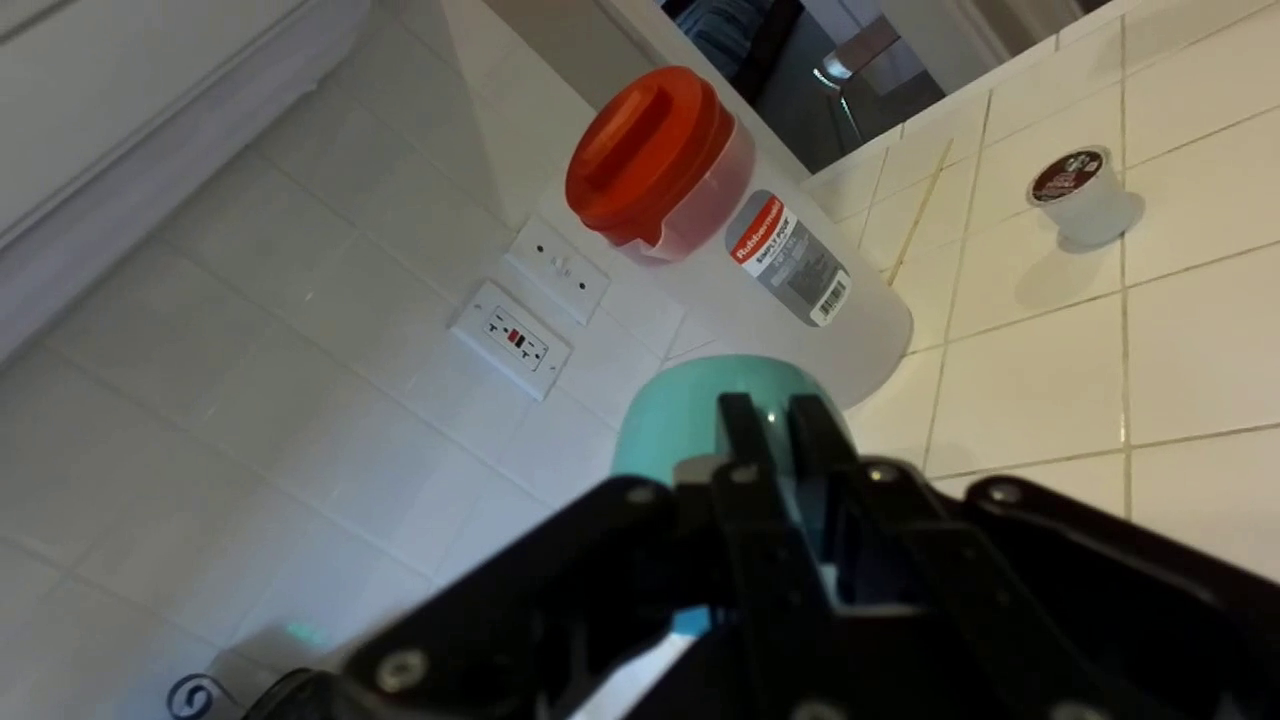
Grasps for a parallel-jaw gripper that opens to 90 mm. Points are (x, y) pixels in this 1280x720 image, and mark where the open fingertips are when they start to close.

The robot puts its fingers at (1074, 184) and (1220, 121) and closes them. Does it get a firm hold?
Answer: No

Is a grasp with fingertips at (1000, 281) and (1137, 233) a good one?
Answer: No

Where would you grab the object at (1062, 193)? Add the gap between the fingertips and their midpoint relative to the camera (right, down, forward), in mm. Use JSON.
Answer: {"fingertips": [[1035, 242], [1151, 173]], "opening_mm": 71, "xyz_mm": [277, -94, 454]}

